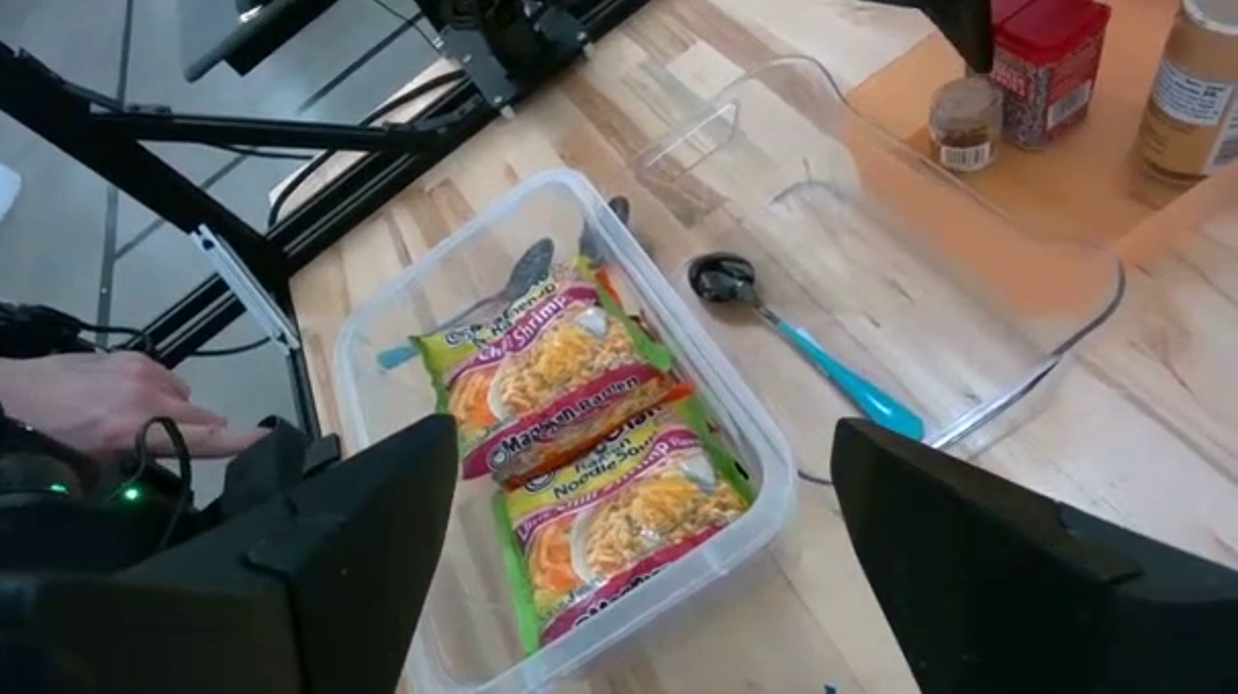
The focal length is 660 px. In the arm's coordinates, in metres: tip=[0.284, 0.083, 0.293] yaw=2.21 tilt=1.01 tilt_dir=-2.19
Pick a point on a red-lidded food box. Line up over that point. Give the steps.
Red-lidded food box: at (1049, 21)
Where the gripper would land: (870, 659)
Gap right in the picture ≈ 0.178 m
Gap up in the picture ≈ 0.314 m
Picture right, in the arm's axes = (cos(yaw), sin(yaw)) = (cos(2.21), sin(2.21)) = (-0.597, 0.803)
Picture up, in the arm's axes = (-sin(yaw), cos(yaw)) = (-0.803, -0.597)
Move = gap right × picture right + gap up × picture up = 0.178 × (-0.597, 0.803) + 0.314 × (-0.803, -0.597) = (-0.358, -0.045) m
Target = tip + move = (0.284, 0.083) + (-0.358, -0.045) = (-0.074, 0.038) m
Length of the move = √((-0.358)² + (-0.045)²) = 0.361 m
Lined up before moving (within 0.02 m)? 0.361 ≥ 0.02, so no
